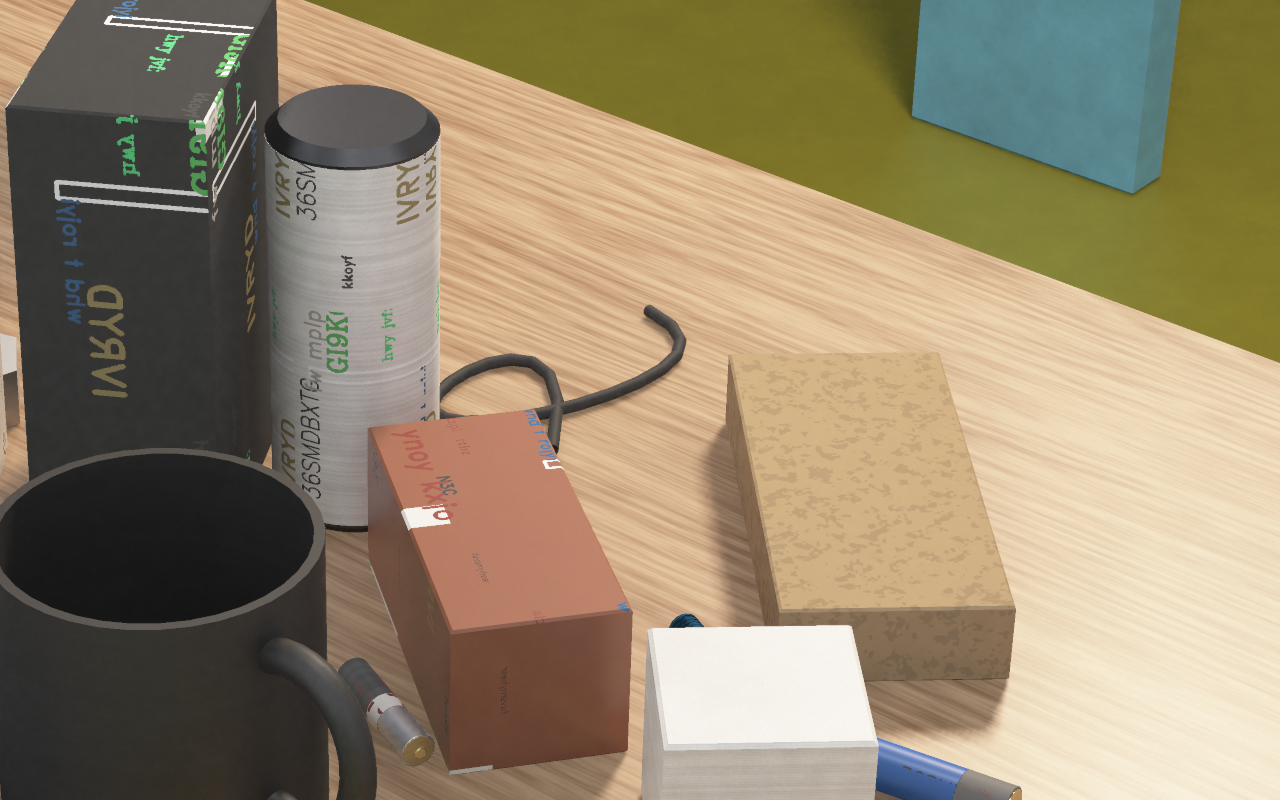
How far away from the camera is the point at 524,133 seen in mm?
1363

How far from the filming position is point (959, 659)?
41.21 inches

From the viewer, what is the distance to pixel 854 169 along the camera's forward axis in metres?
3.459

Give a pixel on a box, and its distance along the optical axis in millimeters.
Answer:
(498, 592), 995 millimeters

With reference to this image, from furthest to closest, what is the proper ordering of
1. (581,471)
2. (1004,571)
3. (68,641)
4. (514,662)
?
(581,471), (1004,571), (514,662), (68,641)

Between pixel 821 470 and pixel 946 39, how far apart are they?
2.434m

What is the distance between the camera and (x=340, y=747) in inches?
35.90

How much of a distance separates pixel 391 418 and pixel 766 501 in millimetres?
118

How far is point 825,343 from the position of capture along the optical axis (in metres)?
1.227

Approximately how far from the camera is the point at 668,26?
373.9 cm

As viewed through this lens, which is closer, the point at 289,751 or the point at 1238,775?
the point at 289,751

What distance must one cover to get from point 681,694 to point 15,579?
0.185 metres

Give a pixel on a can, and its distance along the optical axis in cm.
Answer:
(350, 283), 106.2 cm

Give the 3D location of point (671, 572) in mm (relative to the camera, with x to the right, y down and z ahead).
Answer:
(10, 54, 1097)

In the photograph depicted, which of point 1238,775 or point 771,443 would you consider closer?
point 1238,775

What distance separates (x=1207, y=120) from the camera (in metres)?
3.581

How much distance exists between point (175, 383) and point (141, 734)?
0.549ft

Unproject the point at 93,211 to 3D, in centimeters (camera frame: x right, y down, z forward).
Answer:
(-16.0, -5.5, 103.4)

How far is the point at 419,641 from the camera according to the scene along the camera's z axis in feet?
3.362
